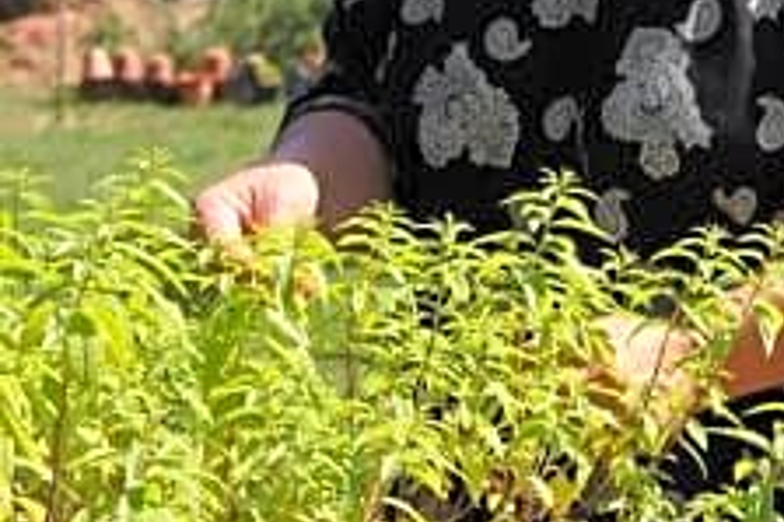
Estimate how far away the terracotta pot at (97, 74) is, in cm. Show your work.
Opposite edges: (101, 44), (95, 98)
Physical span ≈ 41.5 cm
Span in the image = √((101 - 95)² + (98 - 44)²) = 54 px
Focal length ≈ 2630 px
Distance from the camera = focal length × physical span / span in the image = 2630 × 41.5 / 54 = 2021.2 cm
